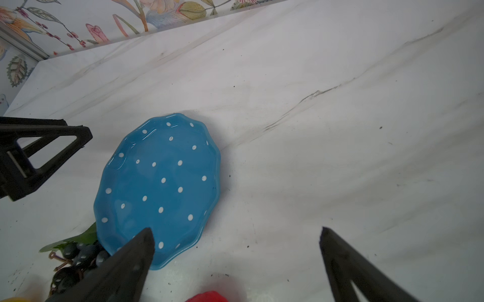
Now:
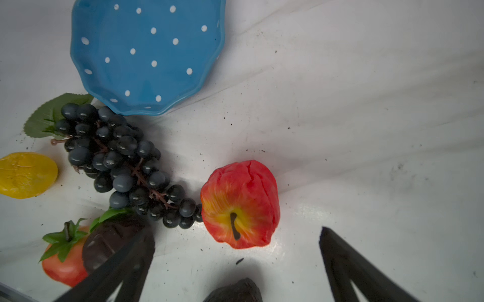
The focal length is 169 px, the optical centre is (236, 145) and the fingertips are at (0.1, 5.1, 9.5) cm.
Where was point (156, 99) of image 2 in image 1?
[159, 246]
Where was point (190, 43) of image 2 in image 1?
[192, 191]
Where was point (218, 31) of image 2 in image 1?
[214, 180]
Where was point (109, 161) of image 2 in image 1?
out of view
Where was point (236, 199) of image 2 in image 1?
out of view
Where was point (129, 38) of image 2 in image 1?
[143, 187]
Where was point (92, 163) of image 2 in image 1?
out of view
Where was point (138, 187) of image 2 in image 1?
out of view
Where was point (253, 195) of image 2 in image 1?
out of view
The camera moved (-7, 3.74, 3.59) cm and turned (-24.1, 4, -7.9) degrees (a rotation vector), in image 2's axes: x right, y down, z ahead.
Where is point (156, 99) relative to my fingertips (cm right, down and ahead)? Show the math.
Same point in image 1: (159, 246)
Lens distortion: small, but non-square pixels can throw off triangulation
Depth ~ 20.4 cm
Right of the camera ~ -9.6 cm
Down from the camera ~ -5.1 cm
From the fingertips = (right, down, depth) - fingertips = (-9.6, -5.1, 20.4) - (0.1, 5.1, 9.5) = (-9.7, -10.2, 10.9) cm
Between the fingers? no
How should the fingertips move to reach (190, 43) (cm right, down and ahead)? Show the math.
Same point in image 1: (192, 191)
Lens distortion: small, but non-square pixels can throw off triangulation
Depth ~ 19.5 cm
Right of the camera ~ -5.2 cm
Down from the camera ~ -10.9 cm
From the fingertips = (right, down, depth) - fingertips = (-5.2, -10.9, 19.5) - (0.1, 5.1, 9.5) = (-5.3, -16.0, 10.0) cm
Between the fingers? no
